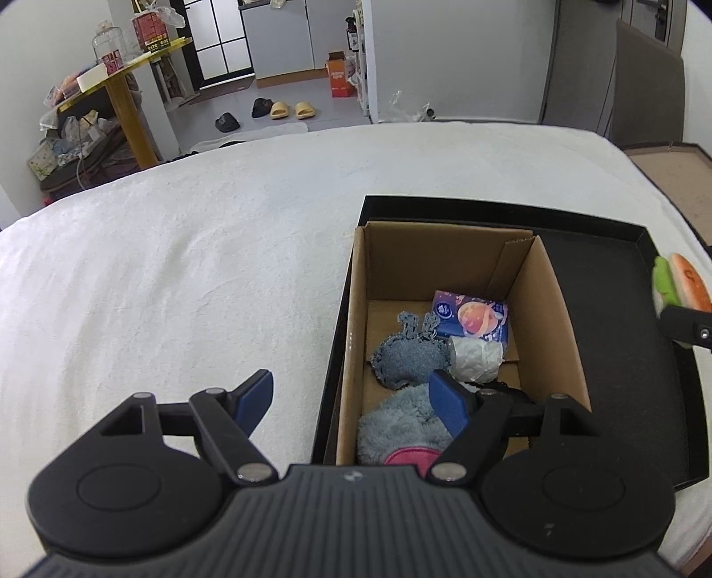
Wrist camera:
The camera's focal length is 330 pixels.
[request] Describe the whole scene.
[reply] A table with a white cover holds a large black tray, and an open cardboard box containing soft grey-blue items and a purple package sits on it. A black gripper with blue pads reaches in from the bottom, and part of another dark device holding a green and orange object shows at the right edge. Behind the table are a cluttered side table, some shoes on the floor, and a glass-paned door.
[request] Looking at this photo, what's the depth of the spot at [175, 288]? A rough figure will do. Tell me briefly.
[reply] 0.38 m or so.
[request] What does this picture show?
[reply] It shows a black gripper facing an open cardboard box with fuzzy grey-blue items and a small purple package inside, on a table covered in white cloth.
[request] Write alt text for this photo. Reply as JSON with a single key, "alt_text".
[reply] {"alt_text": "A black robot gripper in front of an open cardboard box of mixed items, set on a black tray on a table with a white cover."}
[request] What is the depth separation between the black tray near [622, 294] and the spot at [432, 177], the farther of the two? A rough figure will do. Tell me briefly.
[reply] by 0.17 m
